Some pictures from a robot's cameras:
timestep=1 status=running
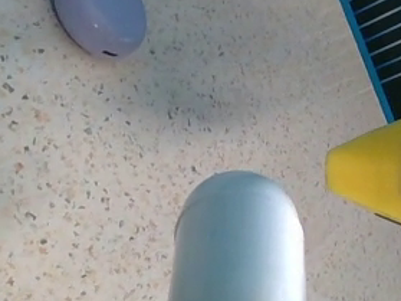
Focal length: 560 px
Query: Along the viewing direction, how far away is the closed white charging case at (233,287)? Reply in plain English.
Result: It's 3.0 inches away.
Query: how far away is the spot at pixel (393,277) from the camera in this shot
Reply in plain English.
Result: That's 18.9 inches.
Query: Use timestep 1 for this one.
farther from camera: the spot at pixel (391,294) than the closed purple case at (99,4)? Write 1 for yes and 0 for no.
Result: 1
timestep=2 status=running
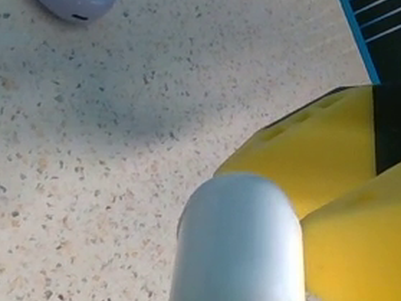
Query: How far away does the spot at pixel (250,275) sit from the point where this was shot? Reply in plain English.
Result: About 3.0 inches from the camera.
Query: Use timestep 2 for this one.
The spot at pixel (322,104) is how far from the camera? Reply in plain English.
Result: Somewhere near 7.5 inches.
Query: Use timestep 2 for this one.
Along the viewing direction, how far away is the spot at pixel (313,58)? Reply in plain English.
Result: 19.7 inches.
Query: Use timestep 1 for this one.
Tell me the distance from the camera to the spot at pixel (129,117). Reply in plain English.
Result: 10.8 inches, roughly.
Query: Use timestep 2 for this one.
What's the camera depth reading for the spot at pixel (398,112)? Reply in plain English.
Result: Roughly 7.2 inches.
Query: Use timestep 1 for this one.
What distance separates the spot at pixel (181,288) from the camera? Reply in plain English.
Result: It's about 3.1 inches away.
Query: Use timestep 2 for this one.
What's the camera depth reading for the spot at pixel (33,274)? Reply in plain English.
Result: The spot at pixel (33,274) sits about 8.1 inches away.
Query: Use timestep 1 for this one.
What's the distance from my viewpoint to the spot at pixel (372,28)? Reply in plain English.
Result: Depth: 27.0 inches.
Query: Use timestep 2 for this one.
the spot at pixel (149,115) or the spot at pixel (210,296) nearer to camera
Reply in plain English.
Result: The spot at pixel (210,296) is the nearer one.
